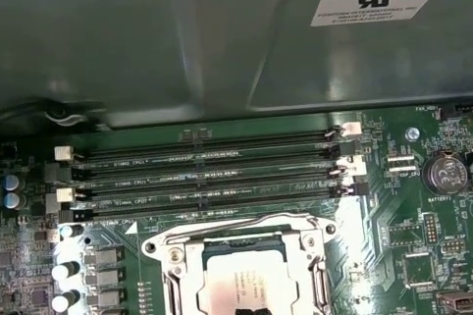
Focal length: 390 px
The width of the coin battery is 0.9 in.
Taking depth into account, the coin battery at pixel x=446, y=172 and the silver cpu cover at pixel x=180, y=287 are 6.0 in apart.
